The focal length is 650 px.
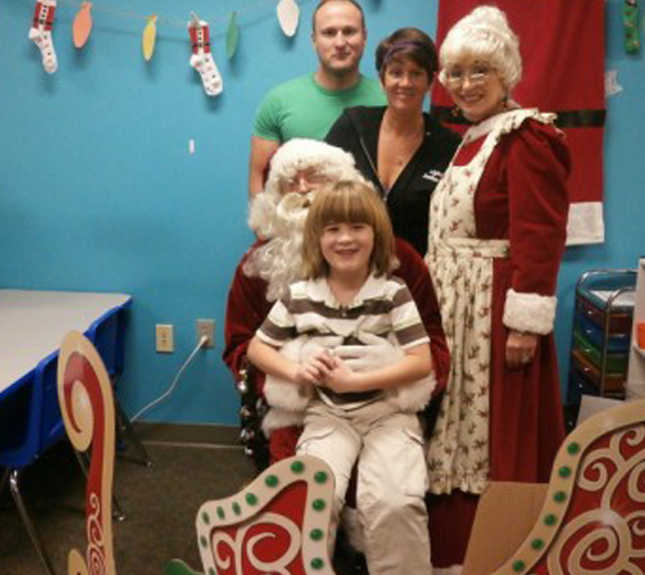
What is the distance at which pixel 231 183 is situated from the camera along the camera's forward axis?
2541 mm

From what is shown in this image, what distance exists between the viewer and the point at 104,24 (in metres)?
2.44

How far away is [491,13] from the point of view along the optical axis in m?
1.55

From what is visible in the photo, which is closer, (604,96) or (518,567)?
(518,567)

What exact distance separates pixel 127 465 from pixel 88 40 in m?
1.63

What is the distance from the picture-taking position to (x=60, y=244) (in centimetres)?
265

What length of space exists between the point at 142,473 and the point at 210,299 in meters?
0.72

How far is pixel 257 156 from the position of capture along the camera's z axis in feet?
7.46

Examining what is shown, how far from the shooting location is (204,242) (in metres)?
2.60

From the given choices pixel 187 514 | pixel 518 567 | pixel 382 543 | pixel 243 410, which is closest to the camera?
pixel 518 567

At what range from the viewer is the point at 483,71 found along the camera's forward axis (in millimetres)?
1512

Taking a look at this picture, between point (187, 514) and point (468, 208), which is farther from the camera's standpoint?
point (187, 514)

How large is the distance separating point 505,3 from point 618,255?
3.52 feet

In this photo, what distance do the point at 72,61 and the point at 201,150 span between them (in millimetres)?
584

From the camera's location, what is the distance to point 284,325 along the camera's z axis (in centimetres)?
151

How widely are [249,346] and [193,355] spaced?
1.20 meters

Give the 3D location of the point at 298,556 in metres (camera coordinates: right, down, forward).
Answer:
(-0.03, 0.32, 0.77)

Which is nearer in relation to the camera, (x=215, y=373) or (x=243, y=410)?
(x=243, y=410)

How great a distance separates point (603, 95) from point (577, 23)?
28cm

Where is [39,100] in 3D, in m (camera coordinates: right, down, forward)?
(-1.09, -0.72, 2.53)

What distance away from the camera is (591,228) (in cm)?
256

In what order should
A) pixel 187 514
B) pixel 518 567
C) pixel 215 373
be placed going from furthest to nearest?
1. pixel 215 373
2. pixel 187 514
3. pixel 518 567

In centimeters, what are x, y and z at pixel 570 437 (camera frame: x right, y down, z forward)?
(28, 17, 74)
